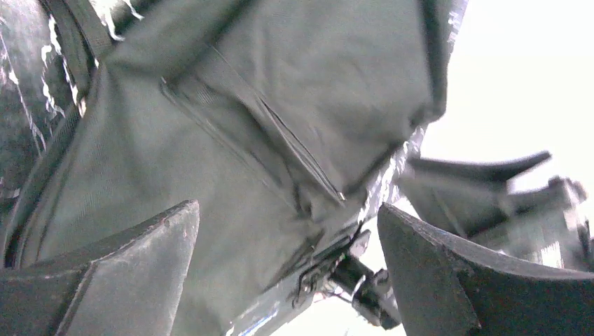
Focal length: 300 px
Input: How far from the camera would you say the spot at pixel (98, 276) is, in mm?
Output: 72 mm
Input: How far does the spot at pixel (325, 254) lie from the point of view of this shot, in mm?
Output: 509 mm
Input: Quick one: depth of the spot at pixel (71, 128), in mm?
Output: 181 mm
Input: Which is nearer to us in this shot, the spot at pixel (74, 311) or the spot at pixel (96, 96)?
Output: the spot at pixel (74, 311)
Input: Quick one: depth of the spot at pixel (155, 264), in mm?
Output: 102 mm
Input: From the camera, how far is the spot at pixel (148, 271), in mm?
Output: 97 mm
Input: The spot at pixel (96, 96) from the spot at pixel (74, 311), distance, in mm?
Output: 158 mm
